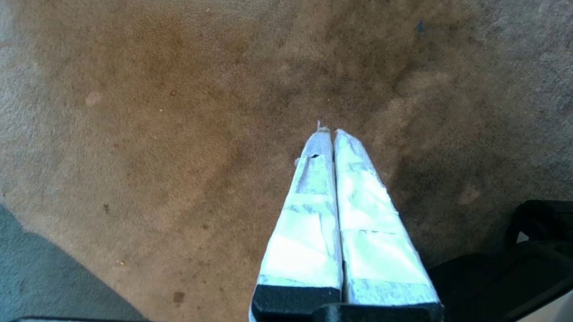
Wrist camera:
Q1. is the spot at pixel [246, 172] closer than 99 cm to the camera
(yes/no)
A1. yes

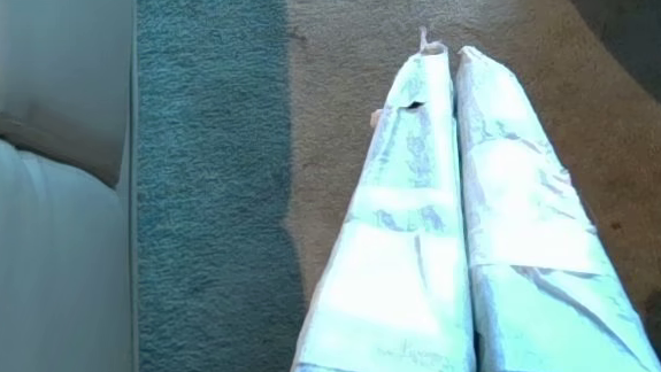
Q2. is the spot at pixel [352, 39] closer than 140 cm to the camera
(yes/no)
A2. yes

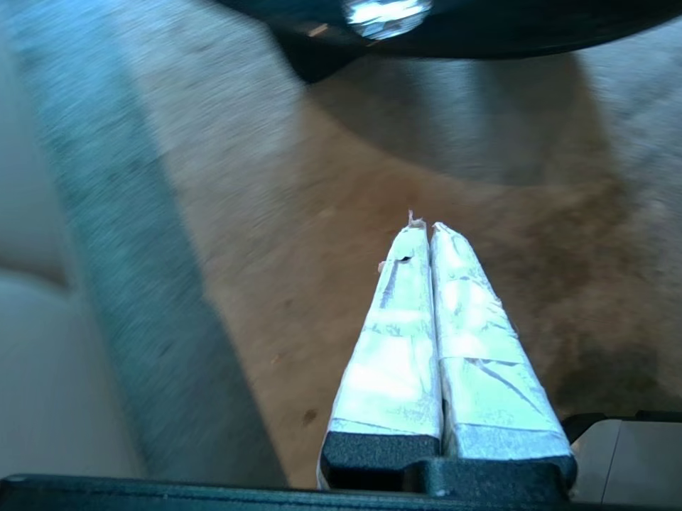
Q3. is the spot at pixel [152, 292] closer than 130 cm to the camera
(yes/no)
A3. yes

